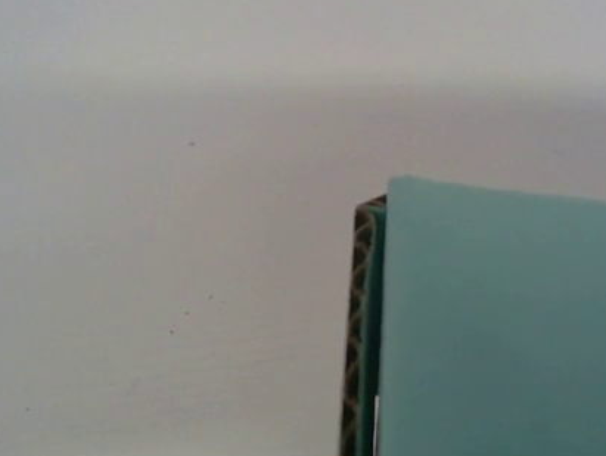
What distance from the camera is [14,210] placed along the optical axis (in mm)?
229

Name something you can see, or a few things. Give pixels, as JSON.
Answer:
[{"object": "teal panel", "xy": [605, 427]}]

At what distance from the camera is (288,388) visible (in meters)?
0.205

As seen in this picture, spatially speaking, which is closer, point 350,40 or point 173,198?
point 173,198

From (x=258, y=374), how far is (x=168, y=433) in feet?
0.118

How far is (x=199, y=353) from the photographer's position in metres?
0.209

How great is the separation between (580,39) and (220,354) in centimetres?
23.5

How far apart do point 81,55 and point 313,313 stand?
14.9cm

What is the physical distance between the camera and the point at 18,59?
258 millimetres

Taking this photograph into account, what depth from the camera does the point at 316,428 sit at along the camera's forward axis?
0.201 metres

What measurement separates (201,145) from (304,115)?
46mm

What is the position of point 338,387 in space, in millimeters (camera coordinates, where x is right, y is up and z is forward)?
(13, -58, 207)

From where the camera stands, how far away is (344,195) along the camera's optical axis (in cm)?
24.1

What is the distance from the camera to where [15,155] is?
0.239 meters

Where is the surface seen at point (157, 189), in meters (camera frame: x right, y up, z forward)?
(-0.057, 0.015, 0.237)

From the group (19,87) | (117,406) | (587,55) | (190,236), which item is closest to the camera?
(117,406)

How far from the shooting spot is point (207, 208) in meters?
0.234

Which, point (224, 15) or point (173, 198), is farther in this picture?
point (224, 15)
